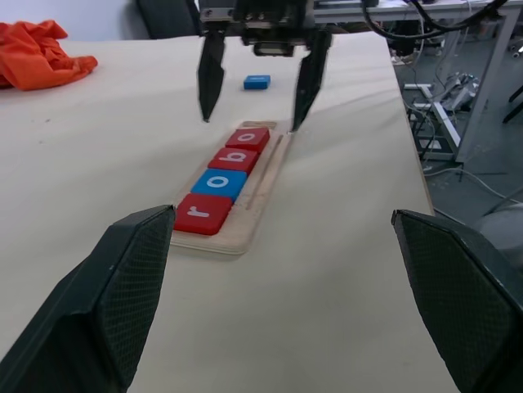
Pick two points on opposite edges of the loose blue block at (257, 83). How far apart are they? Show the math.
Actual span: about 2.9 cm
Edge pixels: (243, 83), (270, 83)
Apparent span = 270 - 243 = 27 px
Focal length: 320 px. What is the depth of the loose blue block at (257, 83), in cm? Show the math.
Depth = focal length * actual span / apparent span = 320 * 2.9 / 27 = 34.4 cm
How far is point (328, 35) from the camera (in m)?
0.226
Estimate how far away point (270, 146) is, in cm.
24.8
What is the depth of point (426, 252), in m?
0.082
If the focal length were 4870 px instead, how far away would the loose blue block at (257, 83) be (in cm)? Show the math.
Depth = focal length * actual span / apparent span = 4870 * 2.9 / 27 = 523.1 cm
